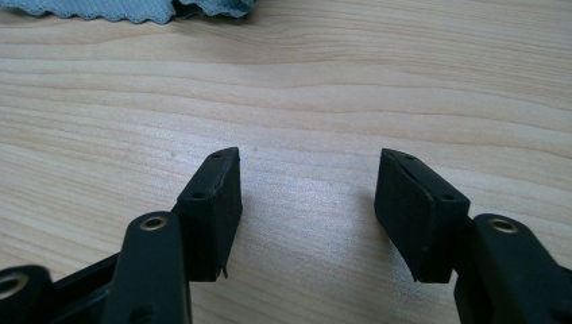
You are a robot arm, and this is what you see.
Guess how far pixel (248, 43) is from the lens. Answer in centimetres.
15.2
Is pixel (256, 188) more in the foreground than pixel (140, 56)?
Yes.
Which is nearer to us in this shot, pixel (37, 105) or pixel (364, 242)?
pixel (364, 242)
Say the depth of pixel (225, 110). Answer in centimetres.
13.0
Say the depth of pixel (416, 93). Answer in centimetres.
13.5
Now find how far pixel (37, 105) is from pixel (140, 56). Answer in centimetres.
5.1
